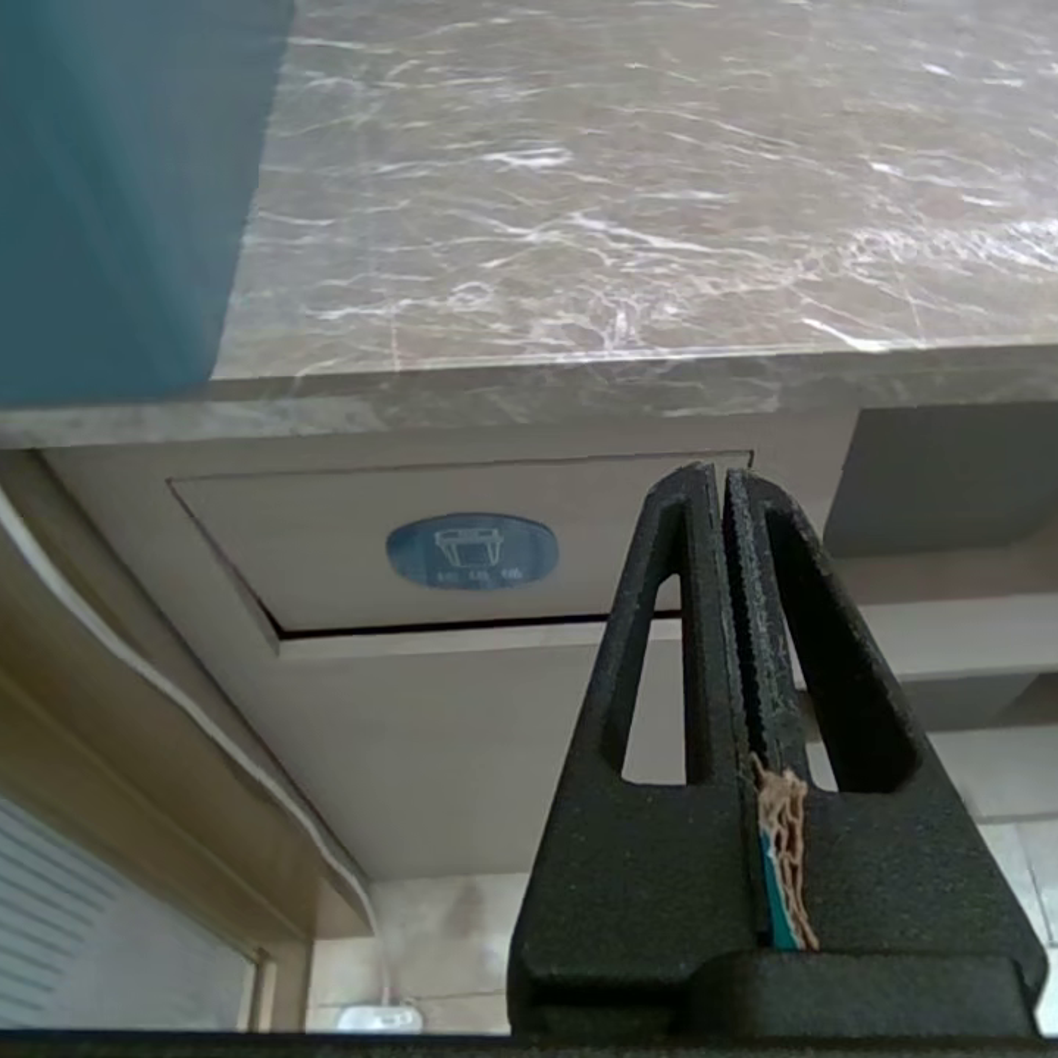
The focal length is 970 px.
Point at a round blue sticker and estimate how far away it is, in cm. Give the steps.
Position in the image: (462, 553)
Endpoints: (387, 551), (557, 551)
Span in pixels = 557 - 387 = 170 px
Actual span ~ 10.1 cm
Depth = focal length * actual span / span in pixels = 970 * 10.1 / 170 = 57.6 cm
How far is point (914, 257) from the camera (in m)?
0.435
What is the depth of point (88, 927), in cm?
65.9
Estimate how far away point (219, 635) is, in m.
0.626
